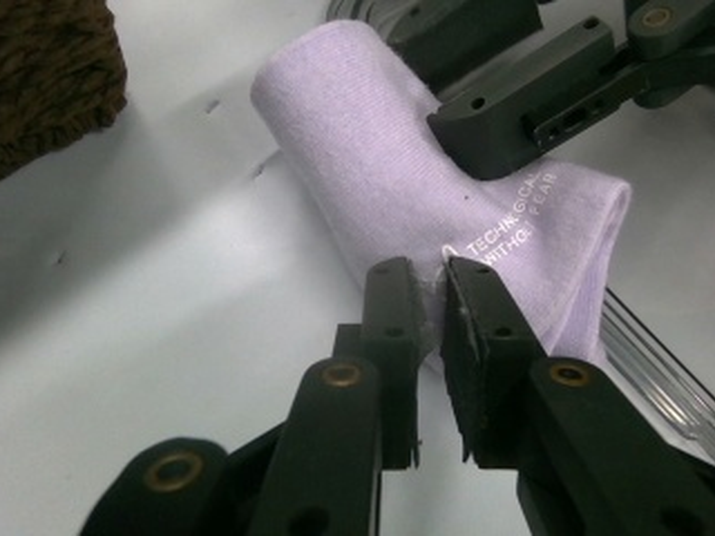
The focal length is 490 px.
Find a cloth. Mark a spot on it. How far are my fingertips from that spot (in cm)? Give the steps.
Where the fingertips would meet: pixel (427, 295), depth ≈ 11.2 cm
Cloth: pixel (345, 103), depth ≈ 10.5 cm
Ahead = object depth − fingertip depth = 10.5 − 11.2 = -0.7 cm
Right of the fingertips ≈ -1.8 cm
Down from the fingertips ≈ -4.2 cm
Straight-line distance = √(ahead² + right² + down²) = √((-0.7)² + (-1.8)² + (-4.2)²) = 4.6 cm
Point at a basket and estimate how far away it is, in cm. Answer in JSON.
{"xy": [14, 61], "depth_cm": 8.8}
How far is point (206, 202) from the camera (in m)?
0.120
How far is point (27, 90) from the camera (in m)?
0.094
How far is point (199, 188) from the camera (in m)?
0.120
